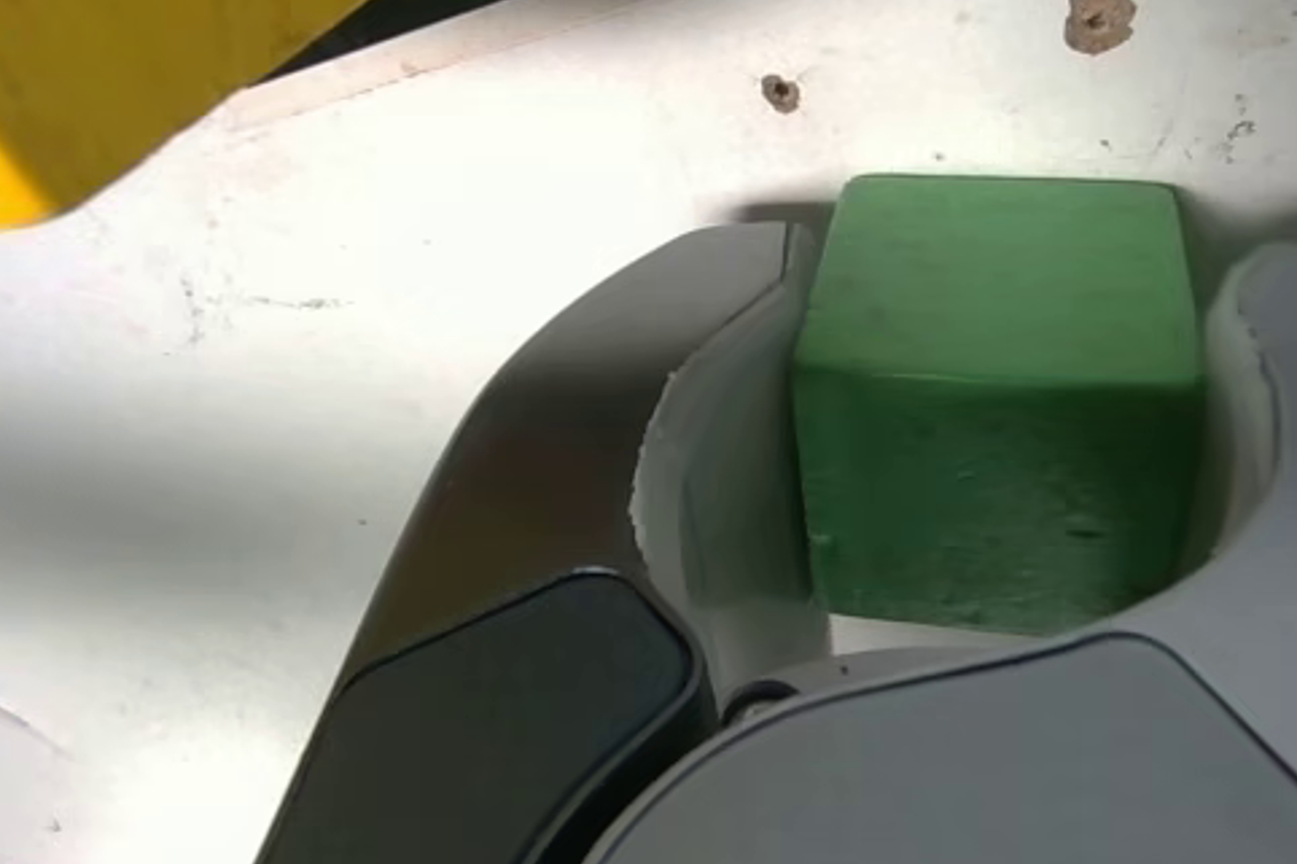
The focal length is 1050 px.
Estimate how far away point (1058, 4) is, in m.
0.118
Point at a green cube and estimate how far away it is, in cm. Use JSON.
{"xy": [1002, 343], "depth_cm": 10.6}
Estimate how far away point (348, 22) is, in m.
0.136
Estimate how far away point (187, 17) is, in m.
0.064
